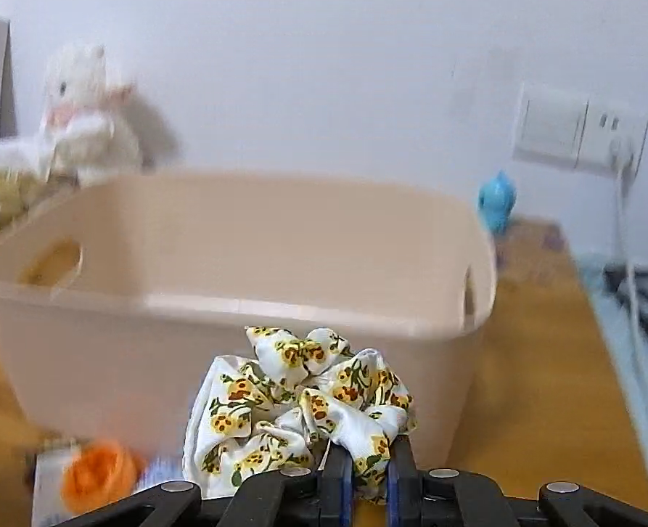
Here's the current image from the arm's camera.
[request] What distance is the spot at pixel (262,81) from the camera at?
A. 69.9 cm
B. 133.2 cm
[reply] A.
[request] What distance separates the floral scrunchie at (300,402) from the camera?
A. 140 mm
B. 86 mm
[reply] A.
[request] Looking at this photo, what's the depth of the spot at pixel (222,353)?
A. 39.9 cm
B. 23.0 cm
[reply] B.
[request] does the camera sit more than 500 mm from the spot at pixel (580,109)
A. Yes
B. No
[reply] A.
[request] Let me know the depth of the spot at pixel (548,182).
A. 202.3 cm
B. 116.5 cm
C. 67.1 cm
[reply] C.
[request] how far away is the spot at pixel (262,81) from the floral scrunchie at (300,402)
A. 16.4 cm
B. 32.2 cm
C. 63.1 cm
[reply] C.
